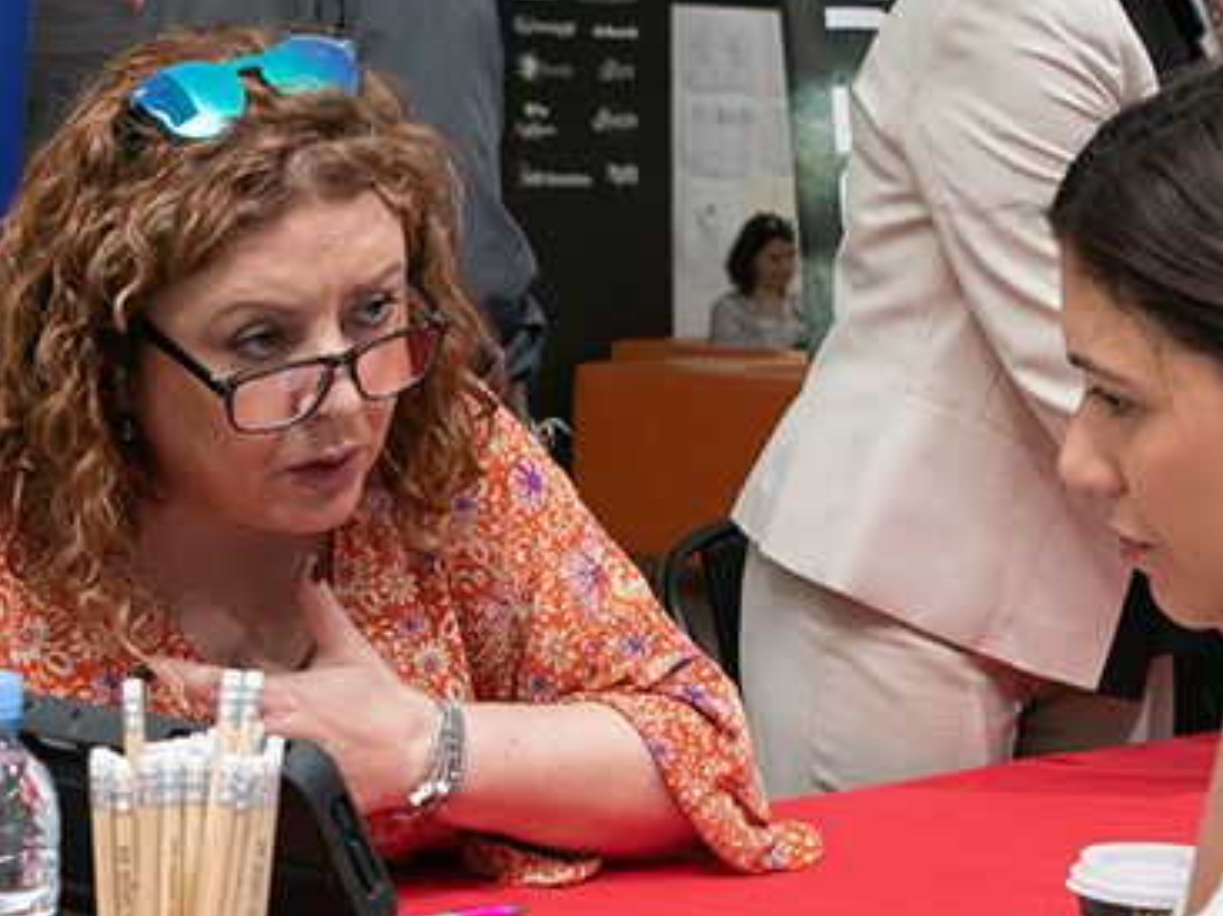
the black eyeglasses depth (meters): 1.87
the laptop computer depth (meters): 1.48
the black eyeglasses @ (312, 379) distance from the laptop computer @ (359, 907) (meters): 0.46
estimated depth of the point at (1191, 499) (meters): 1.55
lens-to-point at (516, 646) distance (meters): 2.11
